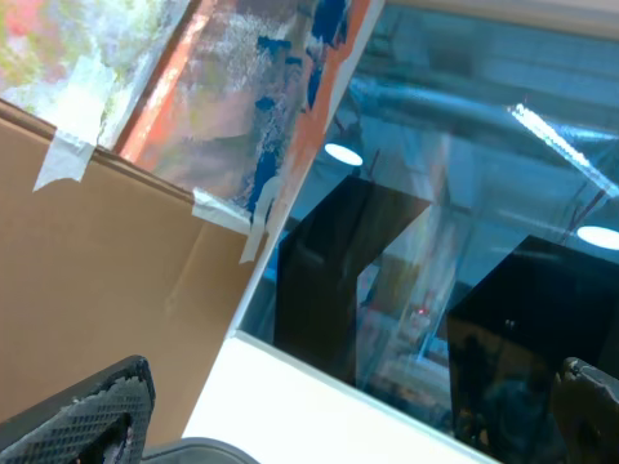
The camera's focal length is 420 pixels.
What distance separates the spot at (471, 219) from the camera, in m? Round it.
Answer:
Roughly 0.85m.
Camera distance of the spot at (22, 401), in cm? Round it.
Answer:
Depth: 58cm.
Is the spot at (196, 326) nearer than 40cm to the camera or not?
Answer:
No.
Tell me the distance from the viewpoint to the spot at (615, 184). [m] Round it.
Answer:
Roughly 0.78m from the viewpoint.
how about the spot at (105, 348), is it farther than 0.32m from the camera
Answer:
Yes.
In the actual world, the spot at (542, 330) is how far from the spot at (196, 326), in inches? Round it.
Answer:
Estimated: 26in.
